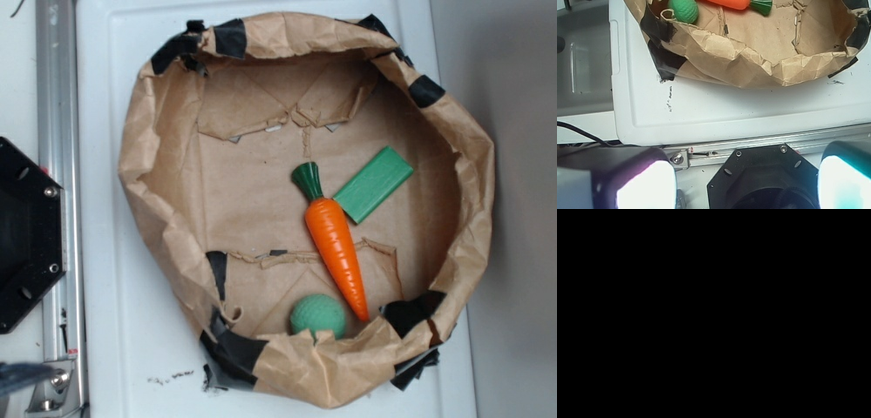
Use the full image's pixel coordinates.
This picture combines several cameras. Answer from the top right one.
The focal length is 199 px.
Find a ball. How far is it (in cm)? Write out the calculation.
Position in the image: (683, 8)
Endpoints: (667, 4), (698, 11)
Apparent span = sqrt((698 - 667)^2 + (11 - 4)^2) = 32 px
True span ≈ 3.9 cm
Depth = focal length * true span / apparent span = 199 * 3.9 / 32 = 24.3 cm
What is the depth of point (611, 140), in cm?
28.4
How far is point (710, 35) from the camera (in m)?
0.165
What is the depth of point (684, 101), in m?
0.278
